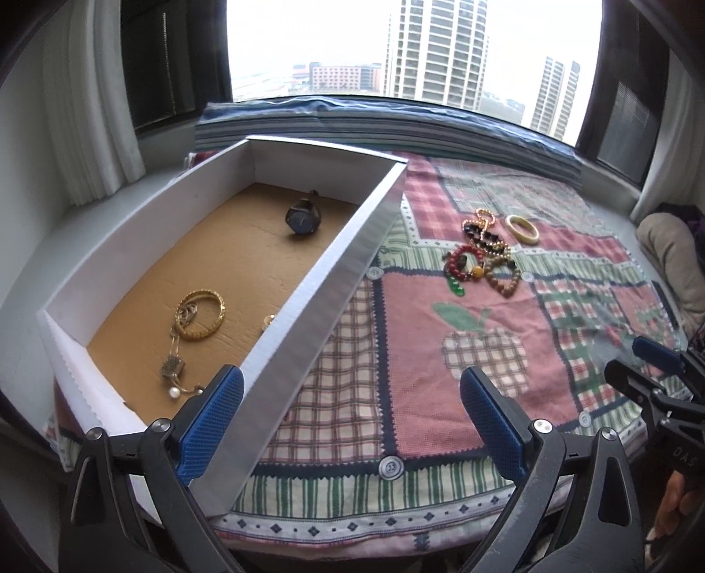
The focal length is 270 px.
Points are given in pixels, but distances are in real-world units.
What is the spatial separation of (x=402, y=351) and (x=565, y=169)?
0.825 meters

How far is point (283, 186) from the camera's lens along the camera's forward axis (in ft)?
1.541

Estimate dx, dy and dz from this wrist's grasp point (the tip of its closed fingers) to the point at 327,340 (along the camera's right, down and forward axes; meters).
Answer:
(-0.023, 0.014, 0.143)

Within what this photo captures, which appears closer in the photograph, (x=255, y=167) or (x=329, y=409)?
(x=329, y=409)

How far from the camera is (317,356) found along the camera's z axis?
259 mm

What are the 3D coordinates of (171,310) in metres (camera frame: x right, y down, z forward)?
(-0.224, 0.023, 0.286)

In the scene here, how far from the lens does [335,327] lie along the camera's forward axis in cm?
28.6

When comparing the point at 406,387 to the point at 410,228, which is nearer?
the point at 406,387

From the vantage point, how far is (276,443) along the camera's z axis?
0.201m

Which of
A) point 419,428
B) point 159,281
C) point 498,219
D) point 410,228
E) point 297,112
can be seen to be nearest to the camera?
point 419,428

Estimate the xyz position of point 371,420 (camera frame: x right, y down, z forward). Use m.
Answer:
(0.018, 0.110, 0.215)

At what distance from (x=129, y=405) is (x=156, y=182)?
0.613 metres

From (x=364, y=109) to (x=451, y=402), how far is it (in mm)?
639

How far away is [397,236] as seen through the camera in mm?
388

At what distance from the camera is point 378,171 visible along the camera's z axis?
381 mm

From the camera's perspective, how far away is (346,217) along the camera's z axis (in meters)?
0.413

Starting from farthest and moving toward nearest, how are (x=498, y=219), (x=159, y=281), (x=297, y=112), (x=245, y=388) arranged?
(x=297, y=112)
(x=498, y=219)
(x=159, y=281)
(x=245, y=388)

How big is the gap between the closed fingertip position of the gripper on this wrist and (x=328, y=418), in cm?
11.9

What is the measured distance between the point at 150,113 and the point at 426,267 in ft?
3.286

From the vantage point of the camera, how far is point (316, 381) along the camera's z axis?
244 millimetres

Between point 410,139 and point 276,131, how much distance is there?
13.07 inches

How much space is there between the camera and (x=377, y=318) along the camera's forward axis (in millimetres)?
295

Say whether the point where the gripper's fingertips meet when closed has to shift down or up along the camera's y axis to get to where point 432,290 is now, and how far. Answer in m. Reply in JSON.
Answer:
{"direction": "up", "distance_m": 0.037}

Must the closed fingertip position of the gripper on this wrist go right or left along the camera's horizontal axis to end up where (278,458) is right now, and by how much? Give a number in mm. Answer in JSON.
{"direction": "left", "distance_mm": 59}

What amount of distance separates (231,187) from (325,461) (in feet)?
1.505

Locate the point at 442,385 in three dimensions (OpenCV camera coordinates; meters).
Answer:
(0.090, 0.091, 0.245)

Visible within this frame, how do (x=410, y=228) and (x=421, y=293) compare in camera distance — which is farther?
(x=410, y=228)
